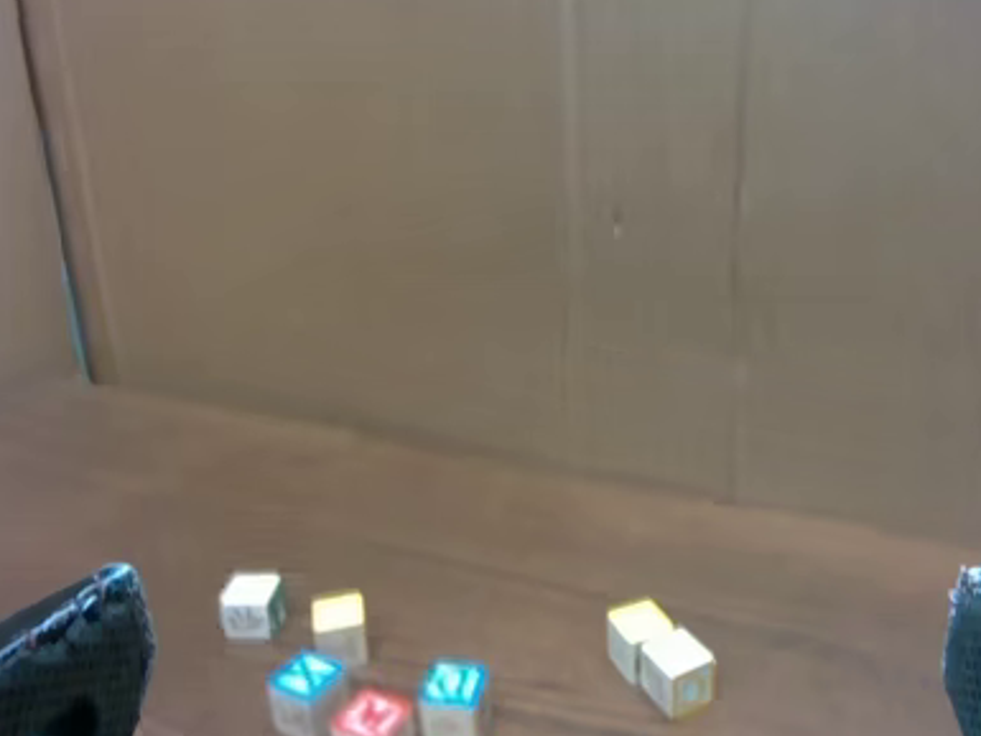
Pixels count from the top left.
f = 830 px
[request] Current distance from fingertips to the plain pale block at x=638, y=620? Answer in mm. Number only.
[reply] 426
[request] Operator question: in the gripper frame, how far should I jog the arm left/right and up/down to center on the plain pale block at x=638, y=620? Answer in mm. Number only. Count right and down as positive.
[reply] (54, 300)
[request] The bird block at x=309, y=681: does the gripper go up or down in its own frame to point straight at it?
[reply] down
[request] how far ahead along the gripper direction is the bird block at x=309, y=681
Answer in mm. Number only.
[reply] 251
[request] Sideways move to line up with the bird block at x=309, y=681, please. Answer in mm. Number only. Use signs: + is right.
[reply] -129
